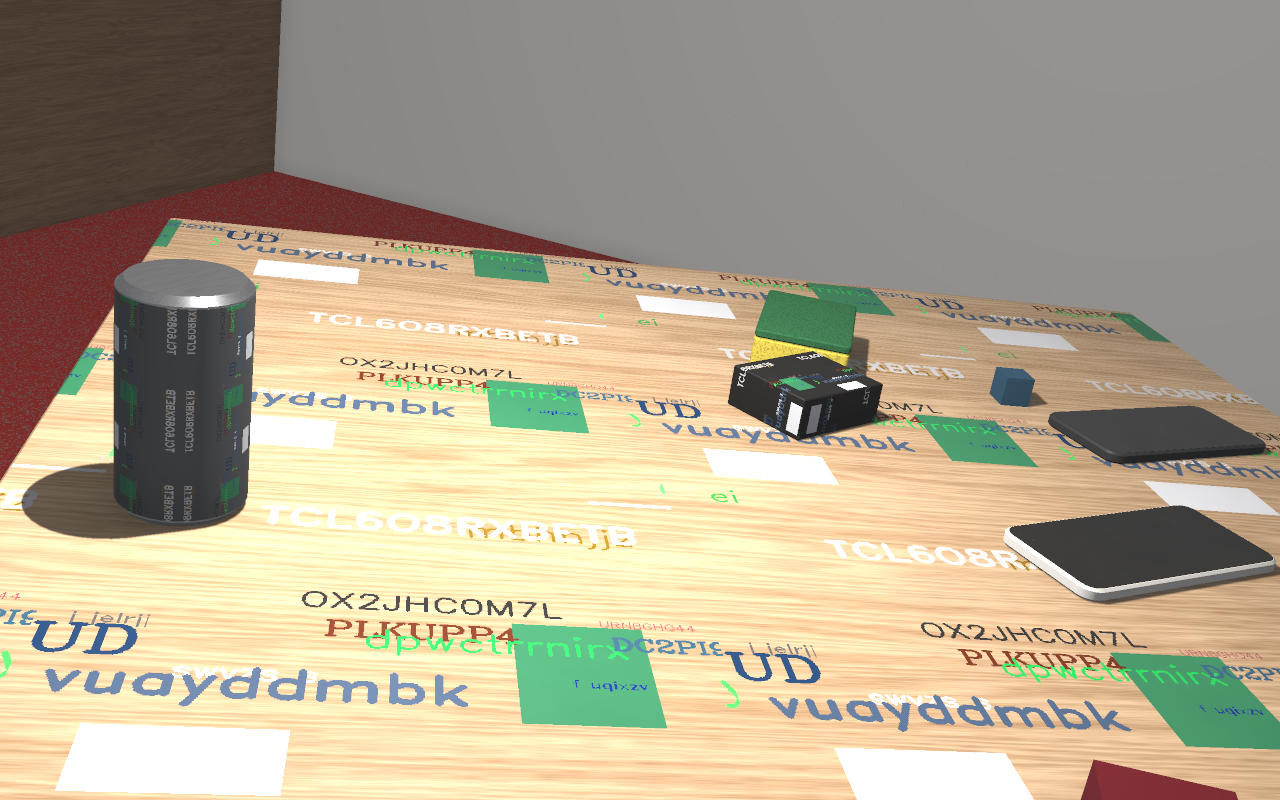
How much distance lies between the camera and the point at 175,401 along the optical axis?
0.65m

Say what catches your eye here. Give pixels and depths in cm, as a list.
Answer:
- phone (1155, 434): 99.5 cm

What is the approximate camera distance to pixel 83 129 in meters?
3.81

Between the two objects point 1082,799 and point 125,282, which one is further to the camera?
point 125,282

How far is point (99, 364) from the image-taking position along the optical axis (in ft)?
2.81

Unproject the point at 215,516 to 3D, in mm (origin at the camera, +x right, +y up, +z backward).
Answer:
(-214, -59, -688)

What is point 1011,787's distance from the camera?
1.910 feet

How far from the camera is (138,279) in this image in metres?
0.65

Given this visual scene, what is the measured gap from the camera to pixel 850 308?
1085 millimetres

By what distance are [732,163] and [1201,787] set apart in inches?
142.50

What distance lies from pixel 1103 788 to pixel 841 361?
0.49 metres

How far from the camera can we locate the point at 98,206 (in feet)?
12.94

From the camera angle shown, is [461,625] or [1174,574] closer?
[461,625]

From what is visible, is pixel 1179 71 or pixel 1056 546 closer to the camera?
pixel 1056 546

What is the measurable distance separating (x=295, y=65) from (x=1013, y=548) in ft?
13.63

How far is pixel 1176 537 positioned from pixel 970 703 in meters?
0.26

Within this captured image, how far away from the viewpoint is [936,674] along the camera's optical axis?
658 millimetres

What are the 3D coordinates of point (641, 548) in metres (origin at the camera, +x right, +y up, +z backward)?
(0.001, -0.080, -0.734)
